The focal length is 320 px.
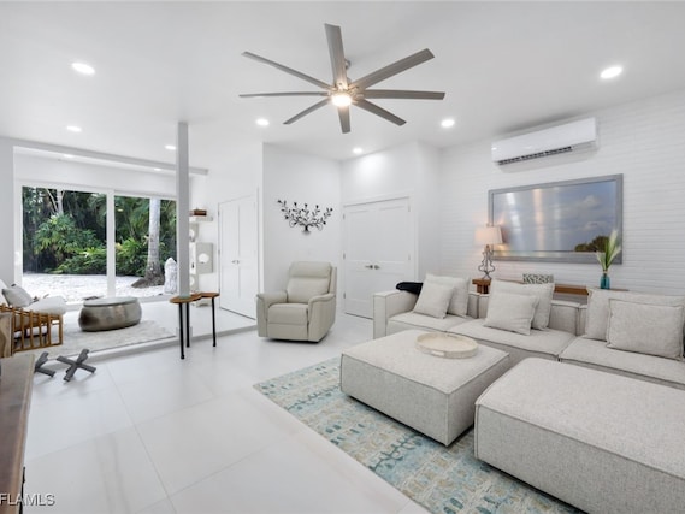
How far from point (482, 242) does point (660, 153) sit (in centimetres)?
195

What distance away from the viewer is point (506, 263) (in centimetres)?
426

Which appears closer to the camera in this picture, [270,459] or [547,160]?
[270,459]

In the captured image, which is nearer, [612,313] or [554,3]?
[554,3]

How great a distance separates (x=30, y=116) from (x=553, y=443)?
5824 millimetres

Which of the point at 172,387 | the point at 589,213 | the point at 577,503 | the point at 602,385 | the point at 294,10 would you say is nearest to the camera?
the point at 577,503

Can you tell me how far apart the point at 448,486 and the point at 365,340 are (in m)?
2.47

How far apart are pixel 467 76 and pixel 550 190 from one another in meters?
1.93

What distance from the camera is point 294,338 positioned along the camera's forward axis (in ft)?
12.6

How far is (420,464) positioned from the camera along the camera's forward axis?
5.66 feet

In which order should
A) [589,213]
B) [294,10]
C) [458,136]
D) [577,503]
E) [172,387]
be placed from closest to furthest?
[577,503]
[294,10]
[172,387]
[589,213]
[458,136]

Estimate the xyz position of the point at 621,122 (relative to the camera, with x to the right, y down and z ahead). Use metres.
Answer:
(3.06, -1.48, 3.33)

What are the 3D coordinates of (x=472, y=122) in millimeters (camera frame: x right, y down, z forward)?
(1622, -1673, 3857)

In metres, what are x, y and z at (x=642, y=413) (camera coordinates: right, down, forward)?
(1.44, 0.75, 1.46)

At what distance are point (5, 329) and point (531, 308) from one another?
4407mm

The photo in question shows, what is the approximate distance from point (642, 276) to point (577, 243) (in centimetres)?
68

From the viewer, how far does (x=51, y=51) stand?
262 centimetres

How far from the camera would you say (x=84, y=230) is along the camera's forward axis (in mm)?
5973

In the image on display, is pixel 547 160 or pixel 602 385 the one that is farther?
pixel 547 160

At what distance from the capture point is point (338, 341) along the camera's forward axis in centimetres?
398

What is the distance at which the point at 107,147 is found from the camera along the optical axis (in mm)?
5080

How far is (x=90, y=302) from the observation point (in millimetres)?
4553

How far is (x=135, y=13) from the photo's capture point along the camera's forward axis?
7.24 ft
